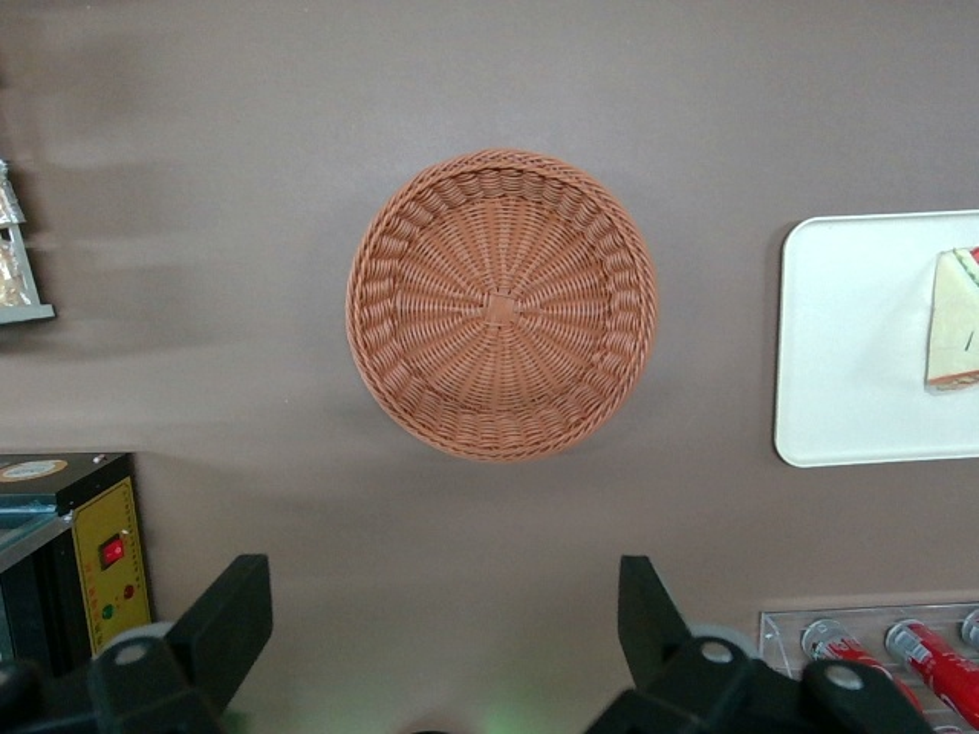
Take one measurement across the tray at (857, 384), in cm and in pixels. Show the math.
Real size ≈ 26.4 cm
Opposite edges: (877, 216), (877, 462)
Apparent size = 462 - 216 = 246 px
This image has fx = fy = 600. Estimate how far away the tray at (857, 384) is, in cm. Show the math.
Depth = focal length · real size / apparent size = 600 · 26.4 / 246 = 64.4 cm
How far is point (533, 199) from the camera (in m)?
0.575
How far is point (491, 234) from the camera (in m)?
0.587
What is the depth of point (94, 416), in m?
0.626
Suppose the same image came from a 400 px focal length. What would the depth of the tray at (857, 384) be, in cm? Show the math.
Depth = focal length · real size / apparent size = 400 · 26.4 / 246 = 42.9 cm
